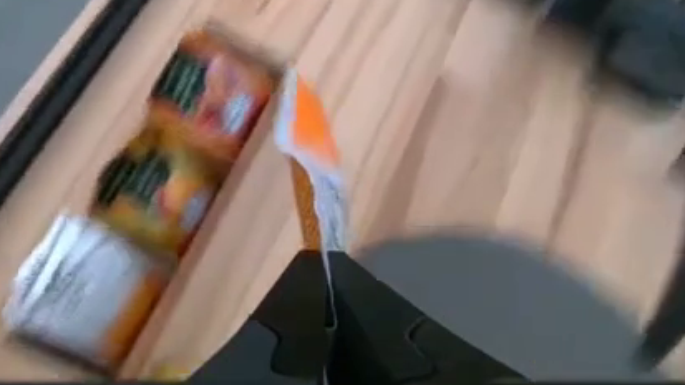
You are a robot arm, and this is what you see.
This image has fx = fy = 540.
Query: If you measured straight from the orange-and-white tea sachet at pixel (309, 166) to pixel (105, 319) with a ruler, what would you get?
Result: As the crow flies, the orange-and-white tea sachet at pixel (309, 166) to pixel (105, 319) is 9.8 inches.
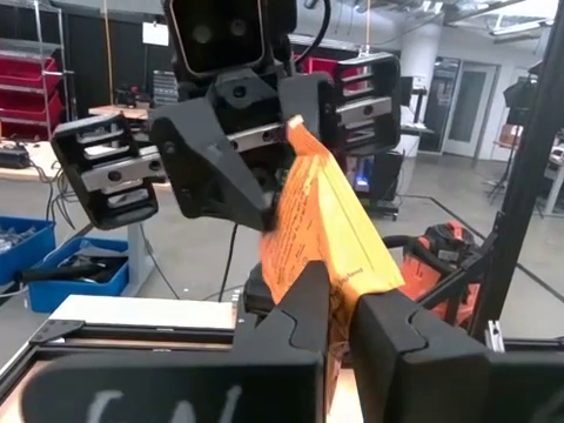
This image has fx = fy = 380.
Query: If you measured straight from pixel (514, 53) to the orange tea sachet at pixel (323, 240) with a ruler, what would you get?
Result: As the crow flies, pixel (514, 53) to the orange tea sachet at pixel (323, 240) is 226.6 inches.
